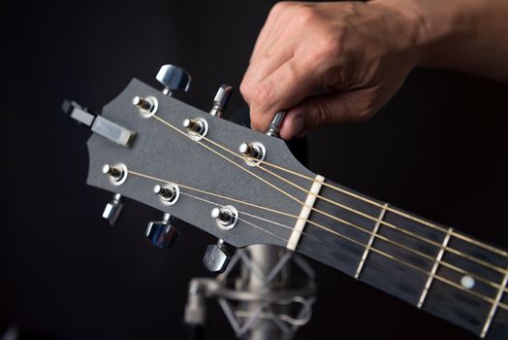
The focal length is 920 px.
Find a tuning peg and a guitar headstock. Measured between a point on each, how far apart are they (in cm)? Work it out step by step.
Tuning peg: pixel (163, 231), depth ≈ 51.7 cm
Guitar headstock: pixel (193, 166), depth ≈ 52.6 cm
Offset in the image plane ≈ 4.0 cm
Depth offset = 52.6 - 51.7 = 0.9 cm
Total distance = sqrt(offset in the image plane^2 + depth offset^2) = sqrt(4.0^2 + 0.9^2) = 4.1 cm
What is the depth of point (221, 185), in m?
0.520
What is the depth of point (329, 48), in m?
0.526
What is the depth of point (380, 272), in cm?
49.4
